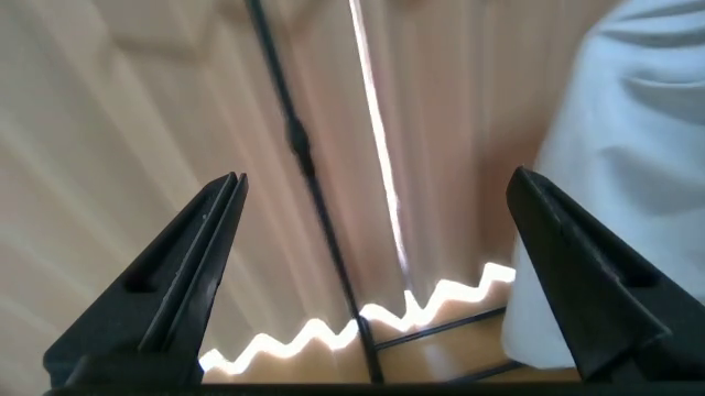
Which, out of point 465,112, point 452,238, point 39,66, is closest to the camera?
point 39,66

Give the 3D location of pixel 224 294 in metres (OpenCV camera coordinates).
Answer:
(-0.367, 0.298, 1.107)

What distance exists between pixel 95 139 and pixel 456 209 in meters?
0.88

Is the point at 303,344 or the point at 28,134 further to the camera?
the point at 303,344

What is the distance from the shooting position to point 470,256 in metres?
1.15

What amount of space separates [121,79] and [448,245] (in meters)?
0.92

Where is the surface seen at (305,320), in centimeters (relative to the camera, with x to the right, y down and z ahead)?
(-13.2, 42.7, 124.7)

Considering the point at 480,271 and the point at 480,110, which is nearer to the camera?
the point at 480,110

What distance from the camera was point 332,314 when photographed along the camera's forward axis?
1.17 m

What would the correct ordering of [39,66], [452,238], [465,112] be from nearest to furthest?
[39,66]
[465,112]
[452,238]

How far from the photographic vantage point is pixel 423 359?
1093 millimetres

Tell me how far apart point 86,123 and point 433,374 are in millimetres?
1076

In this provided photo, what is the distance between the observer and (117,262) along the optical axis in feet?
3.01

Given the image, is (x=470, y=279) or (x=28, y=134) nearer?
(x=28, y=134)

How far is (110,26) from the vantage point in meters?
0.59

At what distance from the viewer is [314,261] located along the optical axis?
1.01 metres

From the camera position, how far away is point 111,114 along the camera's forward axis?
70.5 cm

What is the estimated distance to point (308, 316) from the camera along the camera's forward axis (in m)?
1.23

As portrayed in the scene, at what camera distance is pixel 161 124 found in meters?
0.70

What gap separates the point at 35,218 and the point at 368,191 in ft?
2.46

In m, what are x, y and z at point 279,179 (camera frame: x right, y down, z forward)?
(-0.151, -0.042, 0.841)

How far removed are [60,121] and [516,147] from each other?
1.00m

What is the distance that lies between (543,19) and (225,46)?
2.064ft
